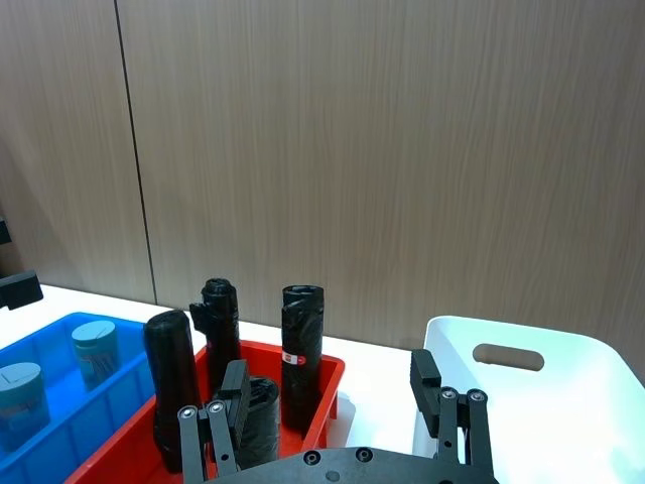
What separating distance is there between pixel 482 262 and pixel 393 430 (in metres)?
0.250

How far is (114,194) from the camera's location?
0.697 m

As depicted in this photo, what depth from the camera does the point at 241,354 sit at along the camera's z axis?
1.632 ft

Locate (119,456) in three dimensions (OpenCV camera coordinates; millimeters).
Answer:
(-179, 190, 350)

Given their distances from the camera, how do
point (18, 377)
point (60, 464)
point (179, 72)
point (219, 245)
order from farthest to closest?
point (219, 245), point (179, 72), point (18, 377), point (60, 464)

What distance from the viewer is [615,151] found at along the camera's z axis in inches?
18.19

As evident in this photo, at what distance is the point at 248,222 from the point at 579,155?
46.3cm

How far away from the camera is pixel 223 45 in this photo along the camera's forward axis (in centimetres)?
56.5

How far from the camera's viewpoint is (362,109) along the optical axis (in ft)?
1.752

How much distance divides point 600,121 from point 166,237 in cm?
65.2

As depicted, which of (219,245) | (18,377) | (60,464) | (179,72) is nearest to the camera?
(60,464)

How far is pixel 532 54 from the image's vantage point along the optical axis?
45.9cm

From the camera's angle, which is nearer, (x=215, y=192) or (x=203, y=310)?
(x=203, y=310)

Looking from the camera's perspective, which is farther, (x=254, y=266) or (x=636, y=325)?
(x=254, y=266)

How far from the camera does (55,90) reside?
666mm

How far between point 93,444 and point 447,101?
564mm

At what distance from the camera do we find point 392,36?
497 millimetres

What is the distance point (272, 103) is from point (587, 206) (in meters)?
0.435

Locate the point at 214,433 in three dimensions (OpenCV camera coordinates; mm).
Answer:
(-34, 62, 127)

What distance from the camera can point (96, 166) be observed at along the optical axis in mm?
690

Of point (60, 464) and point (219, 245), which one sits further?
point (219, 245)

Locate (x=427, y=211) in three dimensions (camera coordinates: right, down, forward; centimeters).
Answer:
(14.8, -4.3, 54.8)

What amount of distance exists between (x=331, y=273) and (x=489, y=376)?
0.858 feet
